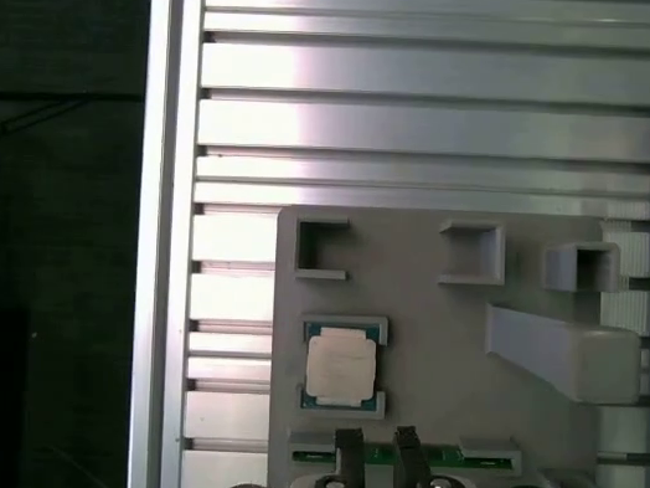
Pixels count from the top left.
Q: Calculate the distance from the plate stand grey upright blocks at pixel column 568, row 355 to the slatted metal table at pixel column 427, row 128.
A: 7.7 inches
Q: How far does the thin green strip at pixel column 450, row 457 sit from the cpu at pixel column 344, row 368?
A: 3.4 inches
Q: So how far is point column 556, row 145 from point column 202, row 325?
A: 10.7 inches
Q: What's the length of the vector from point column 211, row 479 to point column 282, row 86?
A: 10.7 inches
